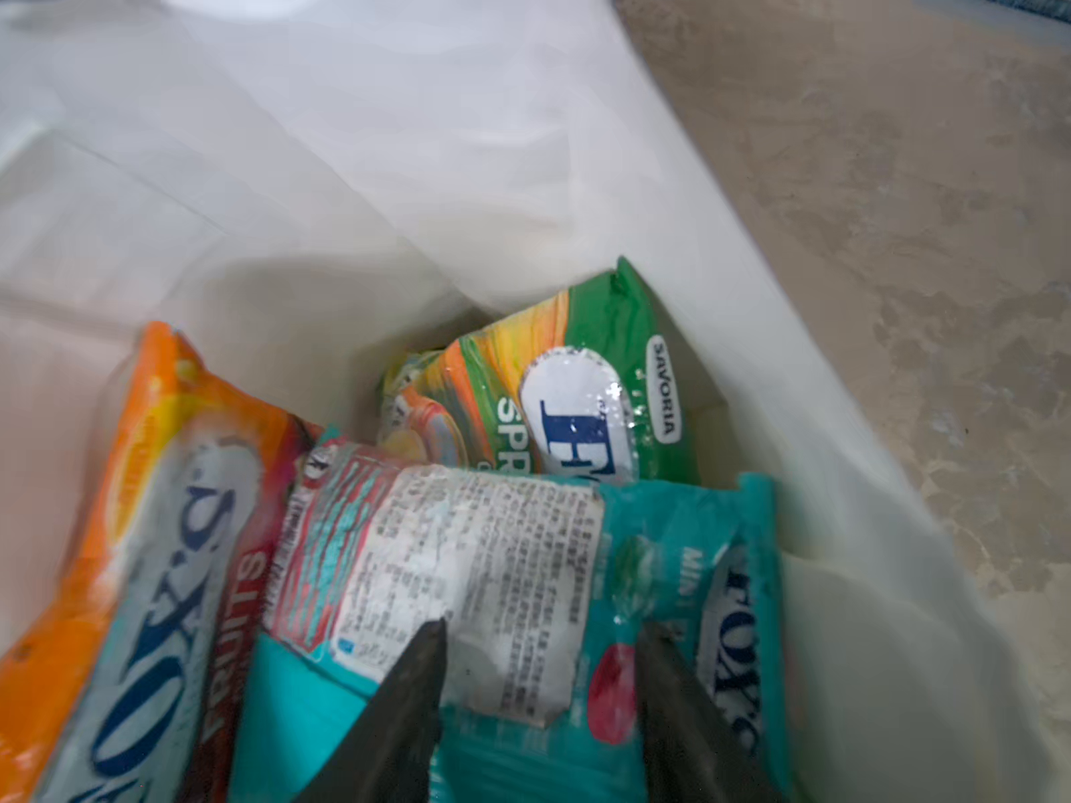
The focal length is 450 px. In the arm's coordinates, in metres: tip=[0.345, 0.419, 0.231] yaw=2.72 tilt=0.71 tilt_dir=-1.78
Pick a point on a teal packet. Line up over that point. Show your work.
Teal packet: pixel (543, 561)
Going straight down, the gripper lands at: (541, 655)
Offset right in the picture ≈ 0.000 m
Offset up in the picture ≈ 0.017 m
Picture right, in the arm's axes = (cos(yaw), sin(yaw)) = (cos(2.72), sin(2.72)) = (-0.912, 0.409)
Picture up, in the arm's axes = (-sin(yaw), cos(yaw)) = (-0.409, -0.912)
Move = offset right × picture right + offset up × picture up = 0.000 × (-0.912, 0.409) + 0.017 × (-0.409, -0.912) = (-0.007, -0.016) m
Target = tip + move = (0.345, 0.419) + (-0.007, -0.016) = (0.338, 0.403) m
Distance to move = √((-0.007)² + (-0.016)²) = 0.017 m
Lined up before the move (within 0.02 m)? 0.017 < 0.02, so yes
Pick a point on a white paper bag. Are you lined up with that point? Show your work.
White paper bag: pixel (459, 135)
Going straight down, the gripper lands at: (541, 655)
Offset right in the picture ≈ -0.017 m
Offset up in the picture ≈ 0.106 m
Picture right, in the arm's axes = (cos(yaw), sin(yaw)) = (cos(2.72), sin(2.72)) = (-0.912, 0.409)
Picture up, in the arm's axes = (-sin(yaw), cos(yaw)) = (-0.409, -0.912)
Move = offset right × picture right + offset up × picture up = -0.017 × (-0.912, 0.409) + 0.106 × (-0.409, -0.912) = (-0.028, -0.104) m
Target = tip + move = (0.345, 0.419) + (-0.028, -0.104) = (0.317, 0.315) m
Distance to move = √((-0.028)² + (-0.104)²) = 0.108 m
Lined up (within 0.02 m)? 0.108 ≥ 0.02, so no
